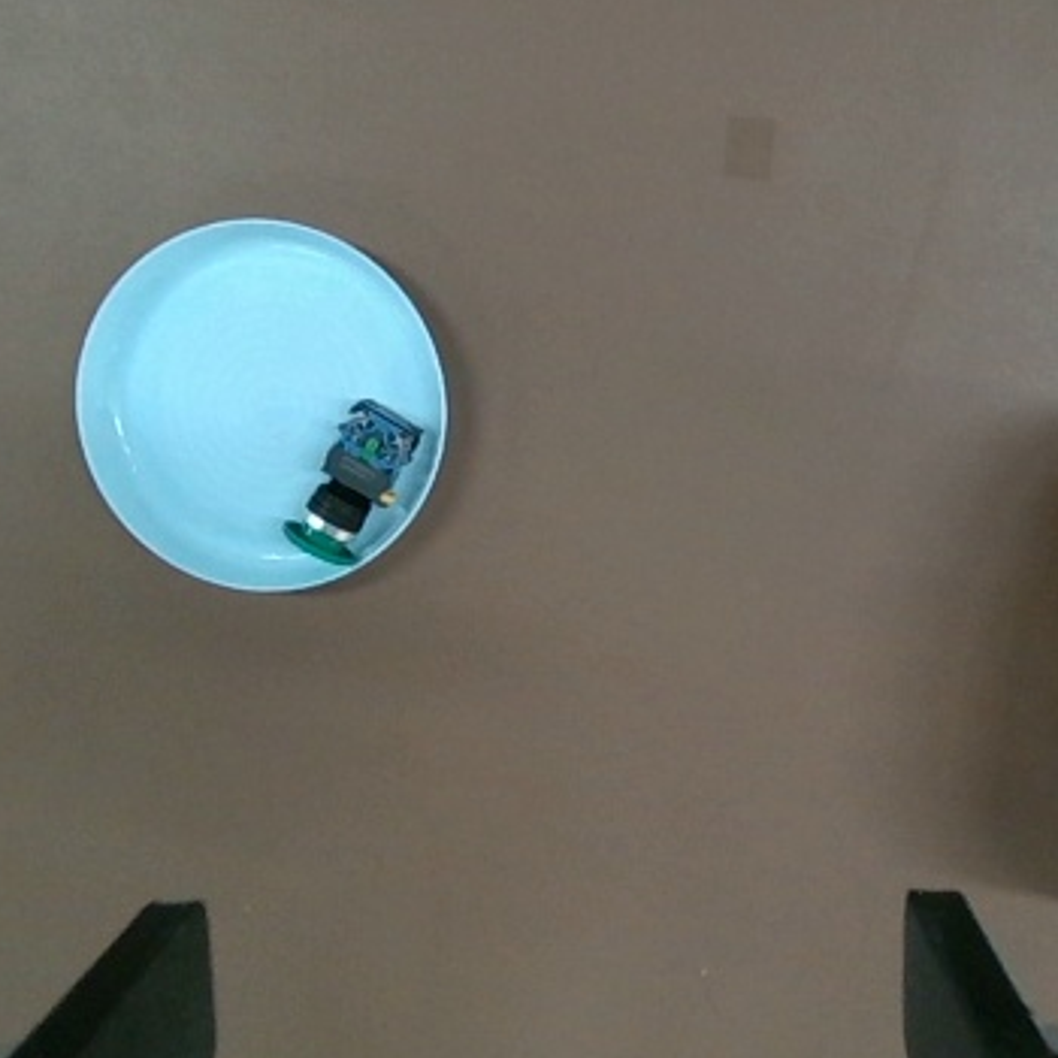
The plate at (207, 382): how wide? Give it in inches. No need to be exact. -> roughly 7 in
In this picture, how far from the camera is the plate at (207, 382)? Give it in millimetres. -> That's 592 mm.
